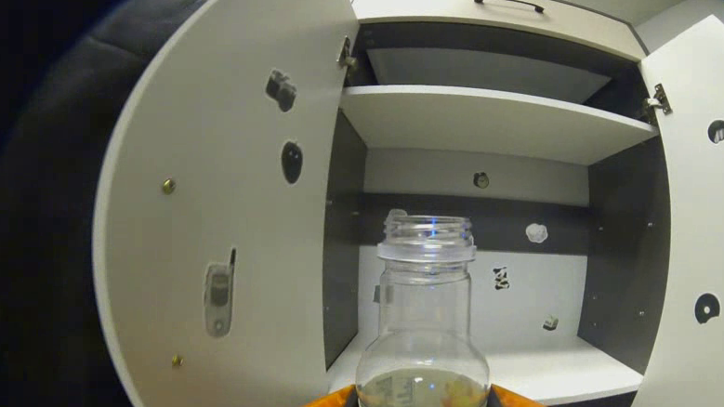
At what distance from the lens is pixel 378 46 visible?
0.472 meters

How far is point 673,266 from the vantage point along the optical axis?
0.213m

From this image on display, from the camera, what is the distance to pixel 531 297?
19.54 inches

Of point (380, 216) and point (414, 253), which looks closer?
point (414, 253)

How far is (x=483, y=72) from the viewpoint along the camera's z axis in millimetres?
518

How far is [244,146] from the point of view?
0.186 meters

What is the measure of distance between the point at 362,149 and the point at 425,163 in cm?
12.9

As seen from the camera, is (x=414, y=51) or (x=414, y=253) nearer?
(x=414, y=253)

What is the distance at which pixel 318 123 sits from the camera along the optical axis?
306 millimetres

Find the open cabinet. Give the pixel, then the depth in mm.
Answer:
(480, 120), 424 mm

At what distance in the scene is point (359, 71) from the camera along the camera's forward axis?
0.453 m

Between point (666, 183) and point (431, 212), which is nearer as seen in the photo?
point (666, 183)

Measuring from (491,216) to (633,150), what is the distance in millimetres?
319

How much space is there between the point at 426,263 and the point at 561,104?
0.378 m

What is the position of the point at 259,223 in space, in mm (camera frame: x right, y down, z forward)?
(-74, 13, 206)

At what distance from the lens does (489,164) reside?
0.565 meters

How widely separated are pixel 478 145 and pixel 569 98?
0.908 feet

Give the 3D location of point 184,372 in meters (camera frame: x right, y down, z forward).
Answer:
(-0.099, 0.088, 0.110)
